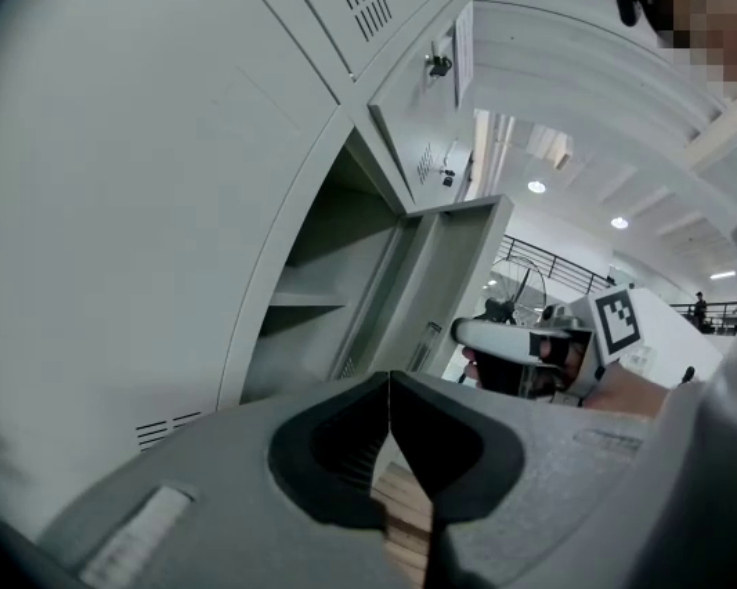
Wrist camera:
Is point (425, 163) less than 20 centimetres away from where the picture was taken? No
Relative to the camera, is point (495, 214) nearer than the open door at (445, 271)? Yes
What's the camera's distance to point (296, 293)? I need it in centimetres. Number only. 31.8
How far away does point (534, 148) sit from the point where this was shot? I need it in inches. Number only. 114.4
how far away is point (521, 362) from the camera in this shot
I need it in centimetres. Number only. 15.4
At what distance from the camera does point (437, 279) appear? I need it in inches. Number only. 10.1
